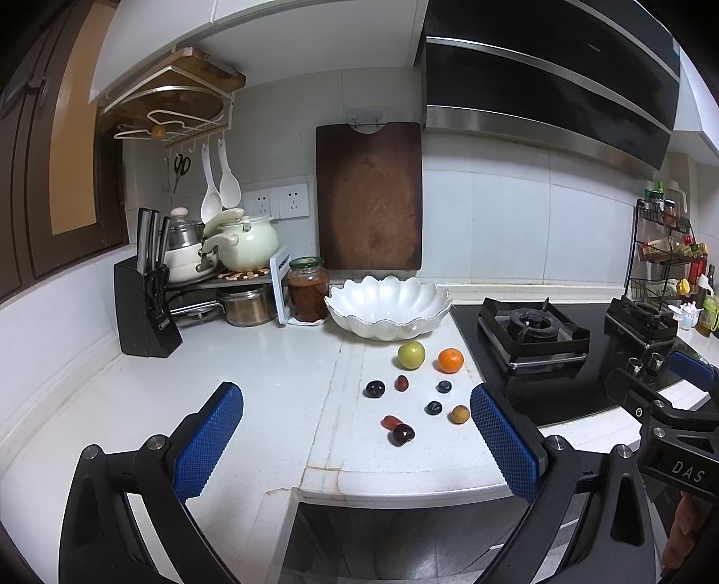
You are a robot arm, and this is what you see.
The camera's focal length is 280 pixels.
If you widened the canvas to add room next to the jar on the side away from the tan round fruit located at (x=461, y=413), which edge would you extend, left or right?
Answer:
Left
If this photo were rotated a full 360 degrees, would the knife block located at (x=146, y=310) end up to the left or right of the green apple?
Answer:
Left
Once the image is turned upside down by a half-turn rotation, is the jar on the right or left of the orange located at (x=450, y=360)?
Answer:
Right
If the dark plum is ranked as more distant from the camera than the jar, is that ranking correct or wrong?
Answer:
Wrong
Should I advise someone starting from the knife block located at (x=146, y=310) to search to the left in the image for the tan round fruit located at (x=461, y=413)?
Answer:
No
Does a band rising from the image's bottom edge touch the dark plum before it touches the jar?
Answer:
Yes
